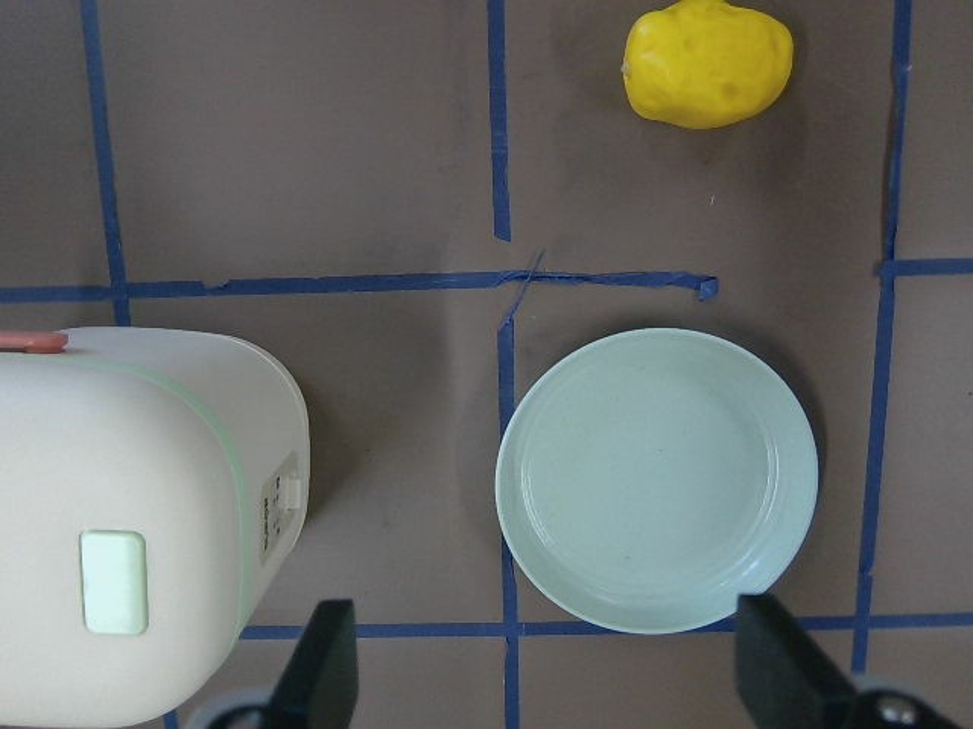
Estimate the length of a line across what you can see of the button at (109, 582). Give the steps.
Real span ≈ 2.5 cm
Edges: (82, 582), (146, 582)
Apparent span = 146 − 82 = 64 px
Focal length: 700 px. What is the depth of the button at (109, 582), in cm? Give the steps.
Distance = focal length × real span / apparent span = 700 × 2.5 / 64 = 27.3 cm
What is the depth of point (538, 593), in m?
0.48
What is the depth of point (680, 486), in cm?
45.8
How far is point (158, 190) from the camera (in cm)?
43.4
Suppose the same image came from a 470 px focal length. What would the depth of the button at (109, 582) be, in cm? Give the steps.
Distance = focal length × real span / apparent span = 470 × 2.5 / 64 = 18.4 cm
